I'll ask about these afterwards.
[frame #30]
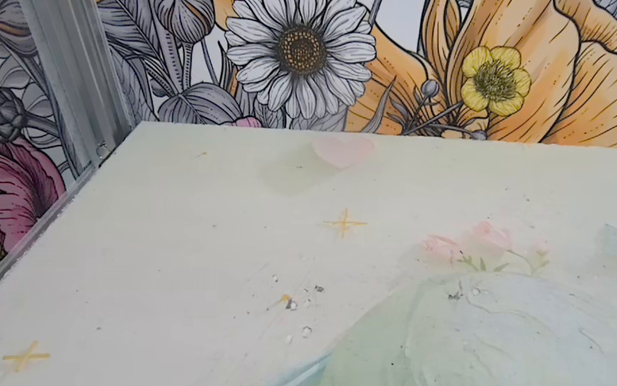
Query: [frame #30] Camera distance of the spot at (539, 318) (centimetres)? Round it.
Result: Roughly 26 centimeters
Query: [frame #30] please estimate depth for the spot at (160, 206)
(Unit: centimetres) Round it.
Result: Roughly 37 centimeters
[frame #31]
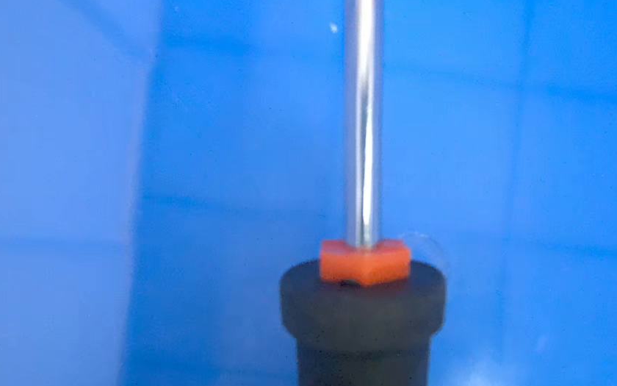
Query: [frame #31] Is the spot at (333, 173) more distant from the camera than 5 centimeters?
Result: Yes
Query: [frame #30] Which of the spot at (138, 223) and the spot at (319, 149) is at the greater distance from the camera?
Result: The spot at (319, 149)
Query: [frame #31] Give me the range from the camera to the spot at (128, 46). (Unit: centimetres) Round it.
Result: Roughly 11 centimeters
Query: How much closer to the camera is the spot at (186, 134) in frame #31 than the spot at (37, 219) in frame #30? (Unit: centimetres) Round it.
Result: 33 centimeters
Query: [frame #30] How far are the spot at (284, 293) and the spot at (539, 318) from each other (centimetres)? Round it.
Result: Roughly 15 centimeters
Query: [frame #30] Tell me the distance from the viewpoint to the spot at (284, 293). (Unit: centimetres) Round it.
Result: Roughly 29 centimeters
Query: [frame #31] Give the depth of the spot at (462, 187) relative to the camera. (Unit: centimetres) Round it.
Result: Roughly 11 centimeters
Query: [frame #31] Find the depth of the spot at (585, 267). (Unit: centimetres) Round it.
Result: Roughly 11 centimeters
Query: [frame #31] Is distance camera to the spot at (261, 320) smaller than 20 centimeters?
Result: Yes
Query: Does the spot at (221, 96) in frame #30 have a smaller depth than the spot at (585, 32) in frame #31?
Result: No
